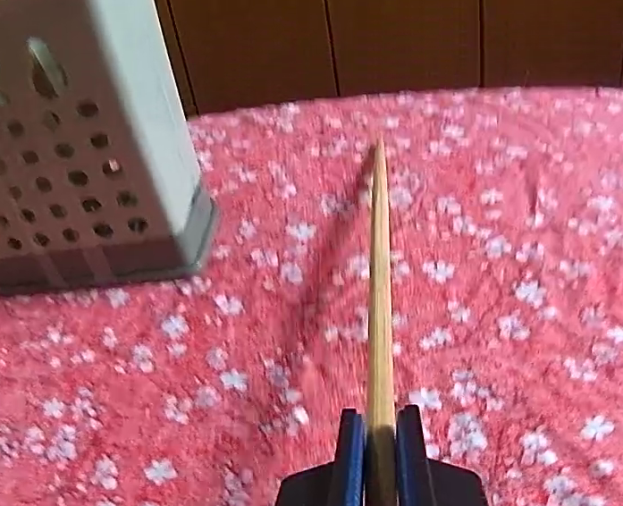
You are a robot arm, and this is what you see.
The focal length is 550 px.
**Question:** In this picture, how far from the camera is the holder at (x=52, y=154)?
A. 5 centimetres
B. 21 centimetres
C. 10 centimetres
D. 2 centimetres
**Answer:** B. 21 centimetres

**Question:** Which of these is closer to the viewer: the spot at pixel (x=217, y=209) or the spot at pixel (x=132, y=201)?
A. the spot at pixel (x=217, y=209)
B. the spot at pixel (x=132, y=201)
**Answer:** B. the spot at pixel (x=132, y=201)

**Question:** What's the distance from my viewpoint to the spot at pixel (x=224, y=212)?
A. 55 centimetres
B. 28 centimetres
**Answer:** B. 28 centimetres

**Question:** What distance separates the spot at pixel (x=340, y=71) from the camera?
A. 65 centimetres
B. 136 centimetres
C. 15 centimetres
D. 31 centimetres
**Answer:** B. 136 centimetres

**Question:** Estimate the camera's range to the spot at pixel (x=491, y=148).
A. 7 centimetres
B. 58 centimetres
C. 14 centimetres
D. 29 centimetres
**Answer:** D. 29 centimetres

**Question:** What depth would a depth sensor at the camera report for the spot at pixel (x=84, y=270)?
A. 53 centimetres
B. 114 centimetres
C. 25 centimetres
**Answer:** C. 25 centimetres

